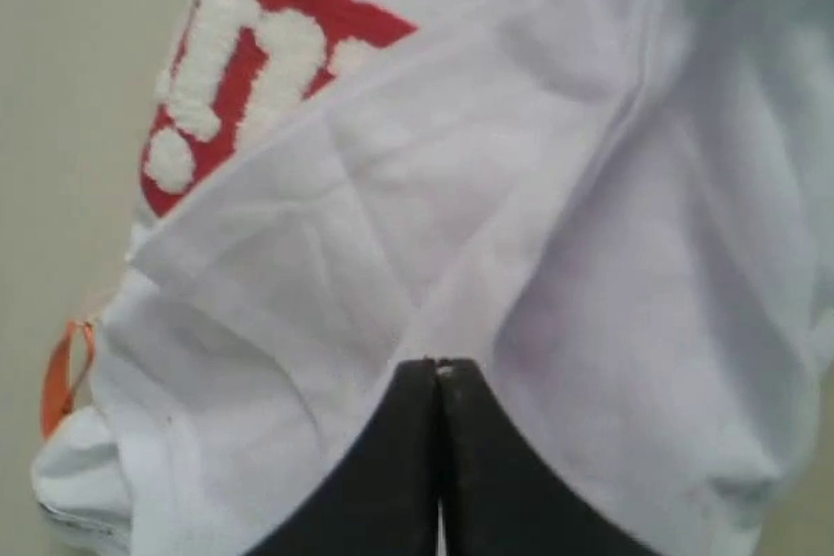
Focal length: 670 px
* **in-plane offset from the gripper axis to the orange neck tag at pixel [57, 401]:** left by 0.165 metres and down by 0.104 metres
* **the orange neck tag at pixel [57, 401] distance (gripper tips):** 0.248 metres
